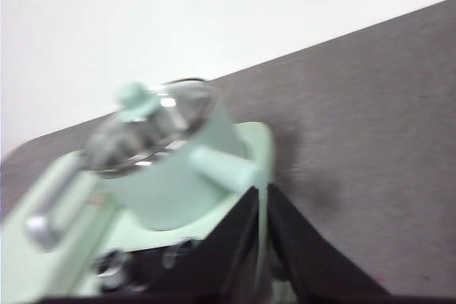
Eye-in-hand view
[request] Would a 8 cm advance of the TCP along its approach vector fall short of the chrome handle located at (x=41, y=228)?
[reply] yes
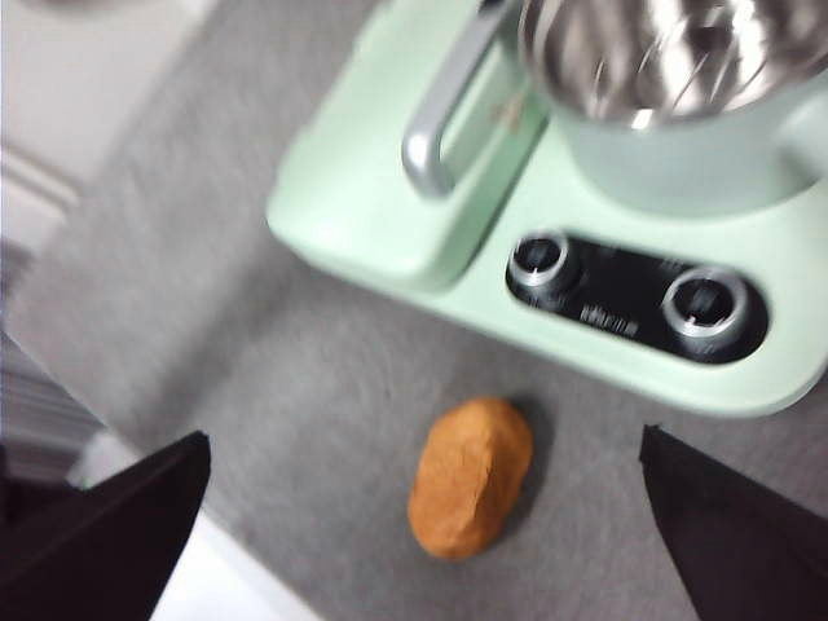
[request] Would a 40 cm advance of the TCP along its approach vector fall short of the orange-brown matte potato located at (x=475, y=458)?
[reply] no
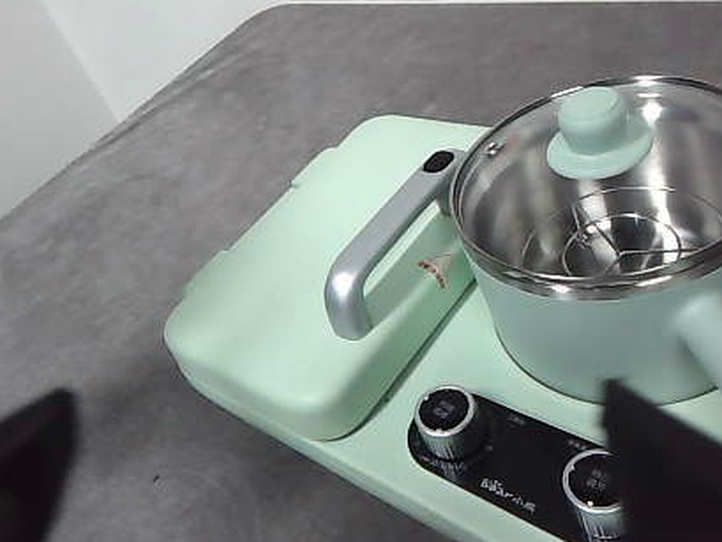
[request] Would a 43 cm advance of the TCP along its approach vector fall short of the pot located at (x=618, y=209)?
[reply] no
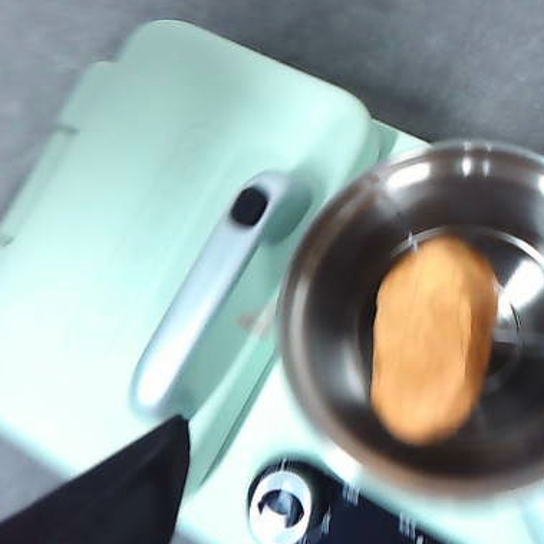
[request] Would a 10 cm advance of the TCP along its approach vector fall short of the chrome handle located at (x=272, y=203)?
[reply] yes
